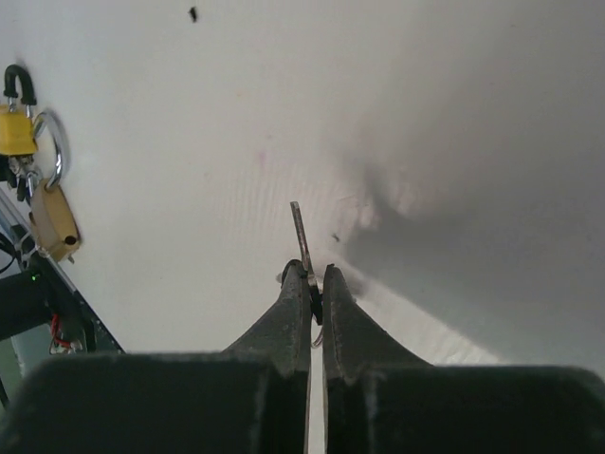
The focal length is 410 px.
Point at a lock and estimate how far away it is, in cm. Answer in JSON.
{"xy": [8, 138], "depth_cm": 34.7}
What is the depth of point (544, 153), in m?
0.103
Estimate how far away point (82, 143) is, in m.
0.297
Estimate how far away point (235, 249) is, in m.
0.204
